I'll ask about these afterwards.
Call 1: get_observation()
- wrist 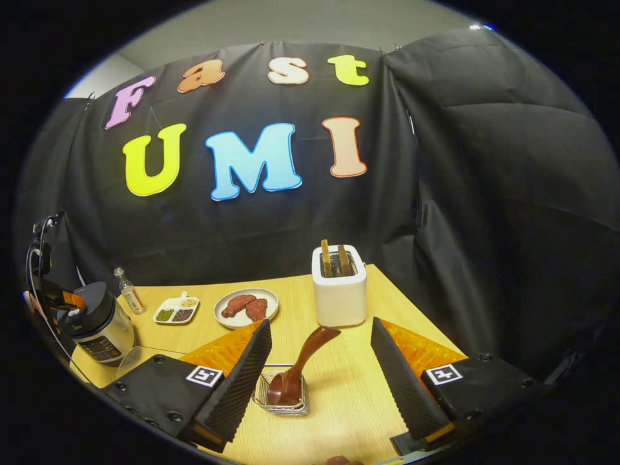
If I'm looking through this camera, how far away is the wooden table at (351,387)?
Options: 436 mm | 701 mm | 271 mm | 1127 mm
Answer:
271 mm
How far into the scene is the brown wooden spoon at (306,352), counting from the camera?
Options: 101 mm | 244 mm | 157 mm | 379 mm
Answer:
244 mm
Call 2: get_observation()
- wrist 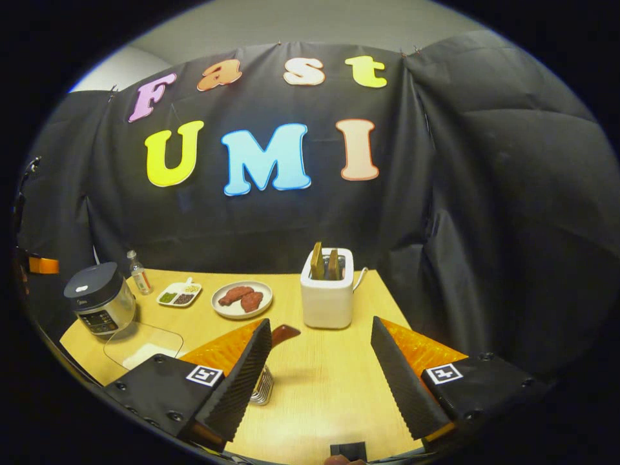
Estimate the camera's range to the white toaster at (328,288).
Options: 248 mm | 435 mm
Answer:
435 mm
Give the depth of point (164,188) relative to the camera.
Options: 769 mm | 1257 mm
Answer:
769 mm
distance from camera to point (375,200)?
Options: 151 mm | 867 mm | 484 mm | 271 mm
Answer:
867 mm
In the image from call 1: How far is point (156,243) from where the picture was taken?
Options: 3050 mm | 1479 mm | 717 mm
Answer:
717 mm
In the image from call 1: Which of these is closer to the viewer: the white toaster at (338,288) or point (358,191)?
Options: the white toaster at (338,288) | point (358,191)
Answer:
the white toaster at (338,288)
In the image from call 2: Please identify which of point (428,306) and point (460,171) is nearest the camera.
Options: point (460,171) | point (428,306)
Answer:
point (460,171)
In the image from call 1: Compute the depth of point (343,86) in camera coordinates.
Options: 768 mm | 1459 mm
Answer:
768 mm
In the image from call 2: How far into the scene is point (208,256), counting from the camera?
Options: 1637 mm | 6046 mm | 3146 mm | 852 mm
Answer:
852 mm
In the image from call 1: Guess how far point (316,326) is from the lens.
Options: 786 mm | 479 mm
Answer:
479 mm
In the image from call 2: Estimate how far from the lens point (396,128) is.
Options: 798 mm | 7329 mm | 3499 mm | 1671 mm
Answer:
798 mm
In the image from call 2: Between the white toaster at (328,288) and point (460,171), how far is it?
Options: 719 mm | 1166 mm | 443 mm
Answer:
719 mm
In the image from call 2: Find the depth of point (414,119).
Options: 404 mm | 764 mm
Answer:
764 mm
